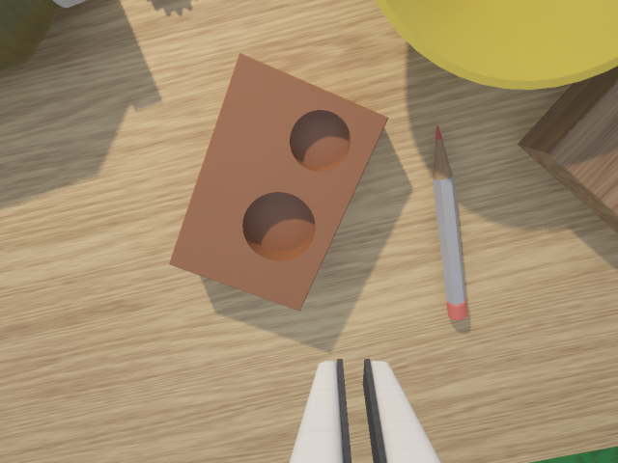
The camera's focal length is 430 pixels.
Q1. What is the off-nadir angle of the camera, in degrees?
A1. roughly 19 degrees

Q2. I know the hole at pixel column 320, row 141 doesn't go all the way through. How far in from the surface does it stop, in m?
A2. roughly 0.009 metres

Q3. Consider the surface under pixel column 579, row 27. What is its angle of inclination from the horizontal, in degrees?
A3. roughly 52 degrees

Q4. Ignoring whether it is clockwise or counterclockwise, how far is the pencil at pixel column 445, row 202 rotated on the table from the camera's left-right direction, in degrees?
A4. roughly 78 degrees

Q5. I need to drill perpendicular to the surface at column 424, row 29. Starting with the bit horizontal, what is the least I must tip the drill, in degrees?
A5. roughly 35 degrees

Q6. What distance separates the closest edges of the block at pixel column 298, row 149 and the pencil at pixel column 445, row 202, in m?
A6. roughly 0.028 metres

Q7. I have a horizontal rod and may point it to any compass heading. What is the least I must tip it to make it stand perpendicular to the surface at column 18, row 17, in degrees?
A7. roughly 29 degrees

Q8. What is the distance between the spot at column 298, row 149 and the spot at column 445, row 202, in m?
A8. roughly 0.077 metres

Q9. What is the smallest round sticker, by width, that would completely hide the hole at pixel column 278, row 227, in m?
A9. roughly 0.032 metres

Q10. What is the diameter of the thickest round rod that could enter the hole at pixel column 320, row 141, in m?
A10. roughly 0.026 metres

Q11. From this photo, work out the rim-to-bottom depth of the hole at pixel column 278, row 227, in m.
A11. roughly 0.012 metres

